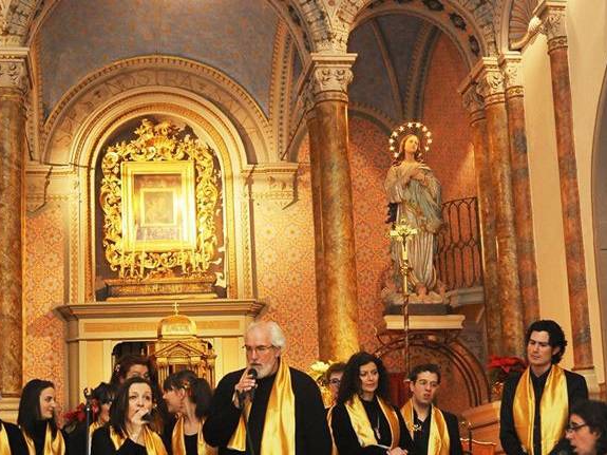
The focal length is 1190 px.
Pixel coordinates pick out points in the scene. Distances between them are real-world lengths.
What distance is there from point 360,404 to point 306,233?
36.5 feet

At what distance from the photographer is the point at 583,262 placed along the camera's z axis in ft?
41.8

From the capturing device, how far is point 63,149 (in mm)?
18364

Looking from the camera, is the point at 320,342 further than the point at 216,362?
No

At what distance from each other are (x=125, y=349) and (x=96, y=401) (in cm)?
992

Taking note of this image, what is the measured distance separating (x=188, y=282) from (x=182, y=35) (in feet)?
12.7

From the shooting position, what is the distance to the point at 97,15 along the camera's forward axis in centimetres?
1809

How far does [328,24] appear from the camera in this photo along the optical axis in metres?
14.5

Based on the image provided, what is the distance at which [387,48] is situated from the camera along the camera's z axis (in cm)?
1877

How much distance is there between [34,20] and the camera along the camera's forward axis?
14.3 m

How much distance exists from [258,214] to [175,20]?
10.7ft

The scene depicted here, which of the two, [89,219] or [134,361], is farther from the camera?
[89,219]

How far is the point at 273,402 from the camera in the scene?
20.4 feet

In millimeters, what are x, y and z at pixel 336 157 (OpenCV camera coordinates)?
(391, -833, 14248)

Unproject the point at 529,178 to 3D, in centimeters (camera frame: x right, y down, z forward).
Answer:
(272, -58, 1433)

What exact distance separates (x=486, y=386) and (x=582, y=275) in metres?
4.08

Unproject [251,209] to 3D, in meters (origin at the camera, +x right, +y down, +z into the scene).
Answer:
(-0.81, -0.28, 18.57)

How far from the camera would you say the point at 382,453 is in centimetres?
736

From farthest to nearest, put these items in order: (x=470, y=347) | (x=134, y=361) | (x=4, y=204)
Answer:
(x=470, y=347)
(x=4, y=204)
(x=134, y=361)

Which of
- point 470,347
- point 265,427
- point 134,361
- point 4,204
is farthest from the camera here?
point 470,347

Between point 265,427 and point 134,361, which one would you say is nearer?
point 265,427

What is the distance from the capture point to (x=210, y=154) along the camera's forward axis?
741 inches

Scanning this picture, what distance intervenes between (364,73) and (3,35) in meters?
6.82
